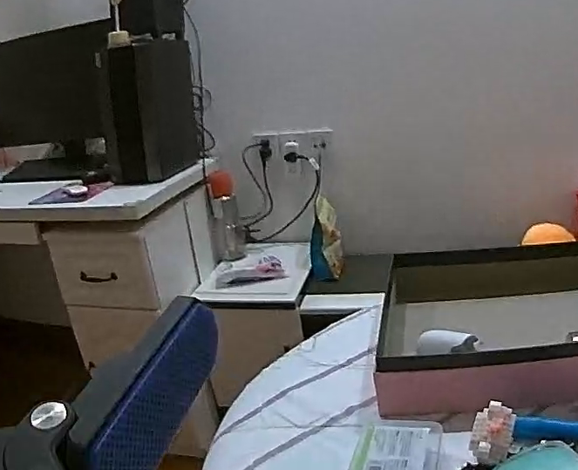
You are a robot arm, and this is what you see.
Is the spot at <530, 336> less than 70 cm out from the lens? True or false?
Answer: true
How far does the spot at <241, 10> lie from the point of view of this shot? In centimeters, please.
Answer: I'd say 150.0 cm.
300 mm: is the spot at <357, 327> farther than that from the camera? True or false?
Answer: true
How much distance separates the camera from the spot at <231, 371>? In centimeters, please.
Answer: Roughly 143.2 cm from the viewpoint.
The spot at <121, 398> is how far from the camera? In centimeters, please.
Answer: It's 8.7 cm away.
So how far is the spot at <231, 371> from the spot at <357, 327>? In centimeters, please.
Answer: roughly 92.4 cm
